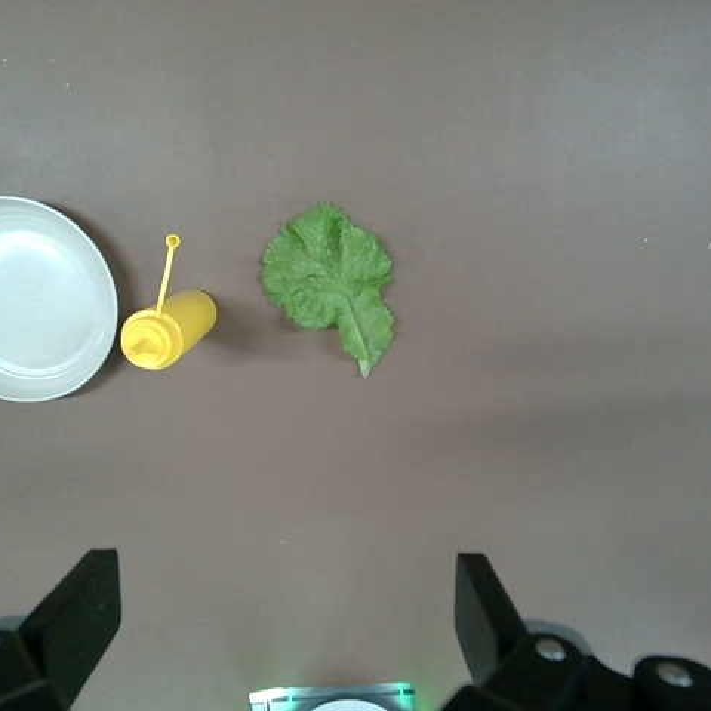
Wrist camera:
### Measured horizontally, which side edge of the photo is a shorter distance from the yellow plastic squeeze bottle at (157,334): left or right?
Left.

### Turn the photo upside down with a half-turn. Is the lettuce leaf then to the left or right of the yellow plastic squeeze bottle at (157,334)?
Left.

